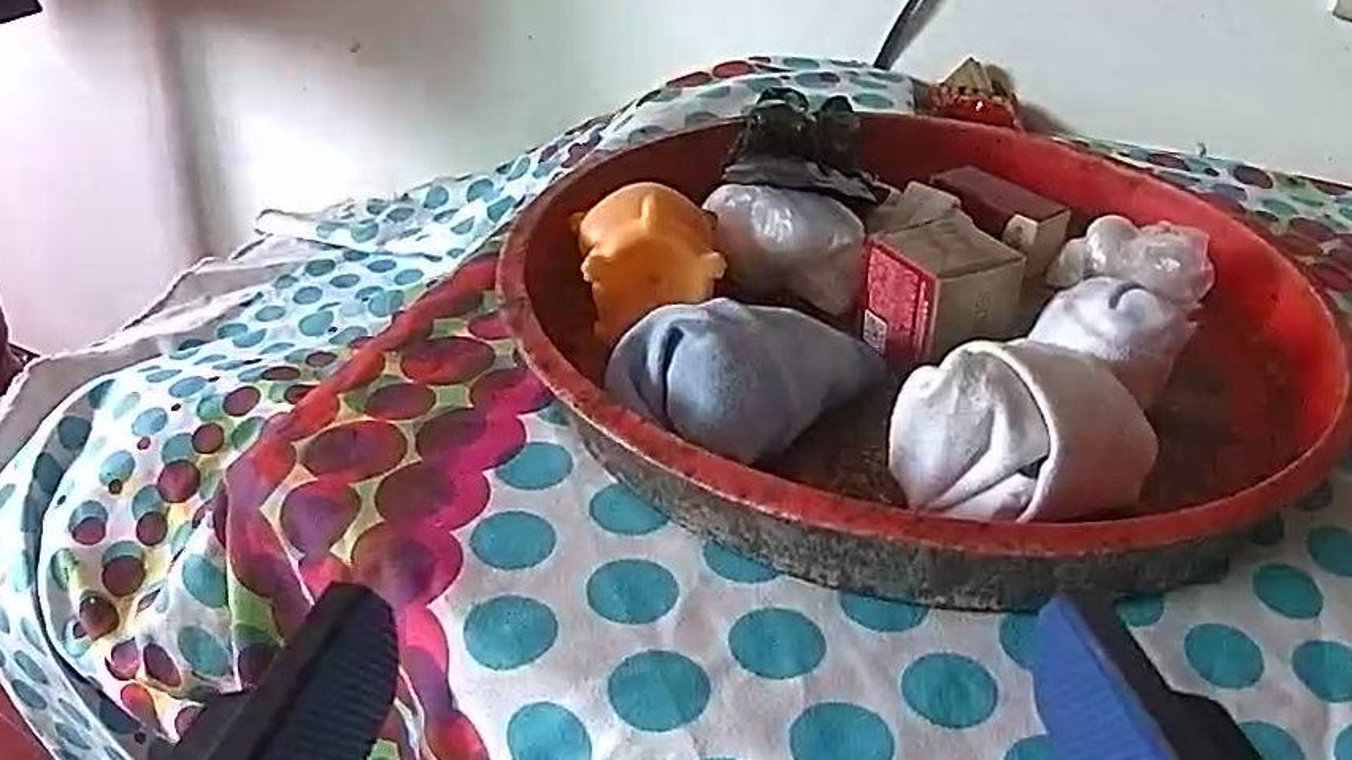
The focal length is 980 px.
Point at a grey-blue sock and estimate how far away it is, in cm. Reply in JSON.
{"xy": [737, 376], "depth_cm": 27.9}
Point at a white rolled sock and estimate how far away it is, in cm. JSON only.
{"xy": [1024, 441], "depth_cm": 25.0}
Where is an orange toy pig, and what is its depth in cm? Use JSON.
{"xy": [641, 251], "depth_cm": 33.7}
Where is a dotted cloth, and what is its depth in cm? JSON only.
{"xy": [810, 733], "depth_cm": 21.4}
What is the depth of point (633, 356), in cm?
29.6
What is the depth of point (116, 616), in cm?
38.4
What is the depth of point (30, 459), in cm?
45.4
